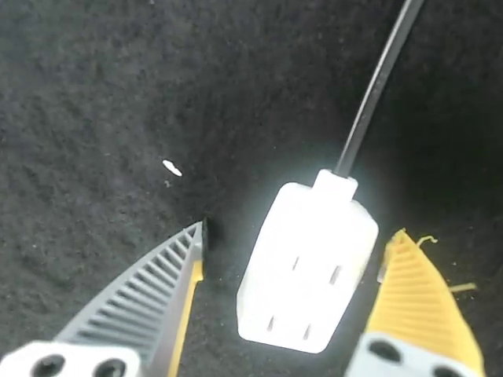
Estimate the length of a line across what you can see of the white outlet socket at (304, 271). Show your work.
Real span ≈ 5.3 cm
Edges: (277, 346), (339, 176)
Span in the image = √((339 - 277)² + (346 - 176)²) = 181 px
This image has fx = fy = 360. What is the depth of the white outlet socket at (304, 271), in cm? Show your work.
Depth = focal length × real span / span in the image = 360 × 5.3 / 181 = 10.5 cm
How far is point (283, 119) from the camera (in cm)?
10.1
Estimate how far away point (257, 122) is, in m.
0.101
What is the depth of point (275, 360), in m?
0.135
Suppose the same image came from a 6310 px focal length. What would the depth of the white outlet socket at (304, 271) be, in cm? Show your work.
Depth = focal length × real span / span in the image = 6310 × 5.3 / 181 = 184.8 cm
